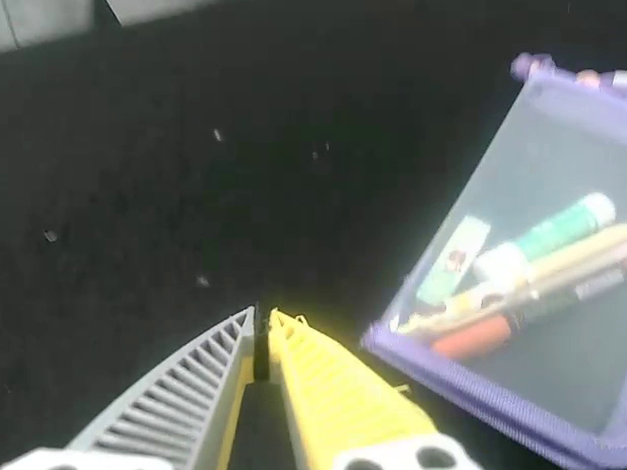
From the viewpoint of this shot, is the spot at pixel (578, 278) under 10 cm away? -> No
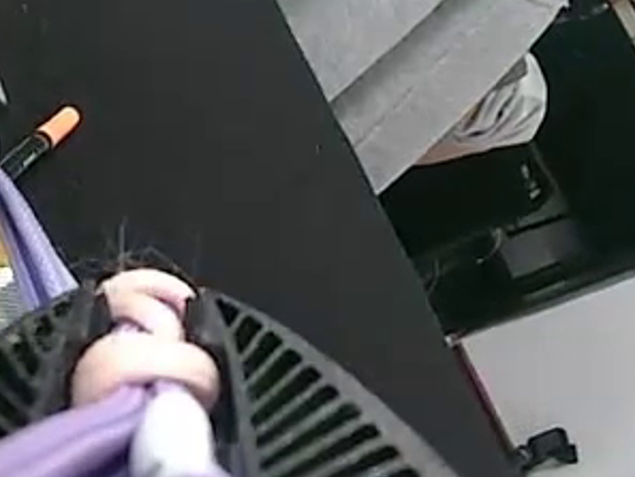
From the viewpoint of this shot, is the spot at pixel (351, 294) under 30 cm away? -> No
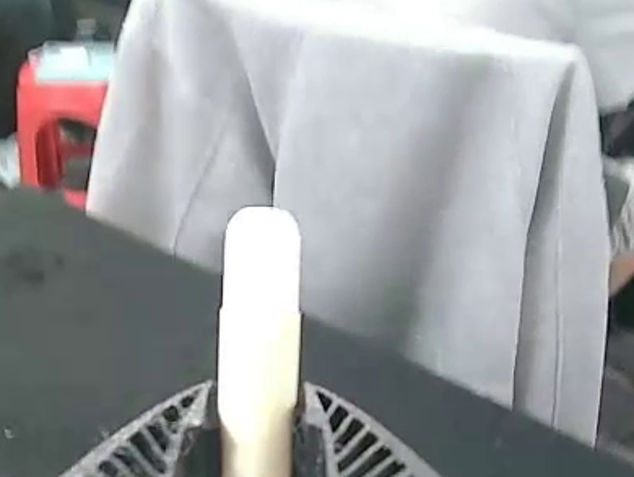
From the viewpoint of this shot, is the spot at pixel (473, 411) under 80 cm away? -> Yes
